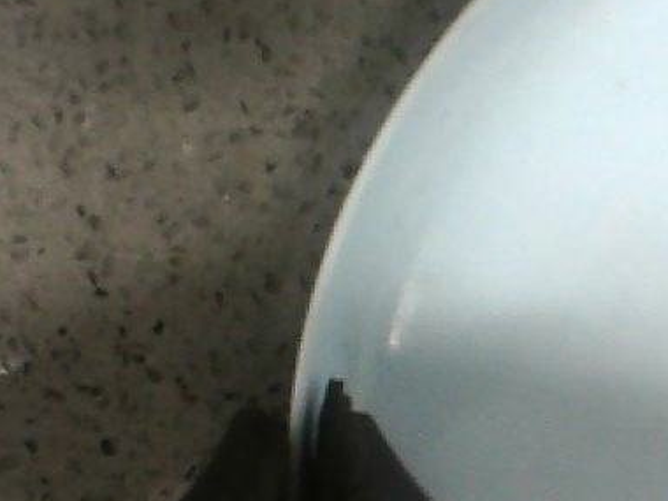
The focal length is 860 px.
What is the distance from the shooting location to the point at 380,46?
129mm

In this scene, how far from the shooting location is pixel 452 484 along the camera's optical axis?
0.139m

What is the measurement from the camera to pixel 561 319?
0.457 feet

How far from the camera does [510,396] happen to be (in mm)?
140

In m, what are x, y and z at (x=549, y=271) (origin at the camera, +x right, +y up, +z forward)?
(0.034, -0.003, 0.139)

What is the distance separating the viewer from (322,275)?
0.433ft

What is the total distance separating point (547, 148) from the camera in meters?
0.137

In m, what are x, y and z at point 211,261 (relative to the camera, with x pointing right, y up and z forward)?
(-0.018, -0.002, 0.130)

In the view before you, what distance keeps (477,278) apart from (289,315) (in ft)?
0.101

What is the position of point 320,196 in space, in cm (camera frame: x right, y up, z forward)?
(-0.2, 0.8, 13.0)

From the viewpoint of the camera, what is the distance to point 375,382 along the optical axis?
0.138 meters

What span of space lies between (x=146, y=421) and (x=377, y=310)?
0.040 m

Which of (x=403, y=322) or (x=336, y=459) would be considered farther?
(x=403, y=322)

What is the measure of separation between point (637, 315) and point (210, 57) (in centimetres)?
7.8

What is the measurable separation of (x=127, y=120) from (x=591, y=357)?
0.268ft

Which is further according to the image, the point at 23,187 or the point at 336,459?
the point at 23,187

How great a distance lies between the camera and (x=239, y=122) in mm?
129

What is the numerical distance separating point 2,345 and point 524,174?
0.277 ft

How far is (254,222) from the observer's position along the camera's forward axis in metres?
0.130

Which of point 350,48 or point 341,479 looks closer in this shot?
point 341,479
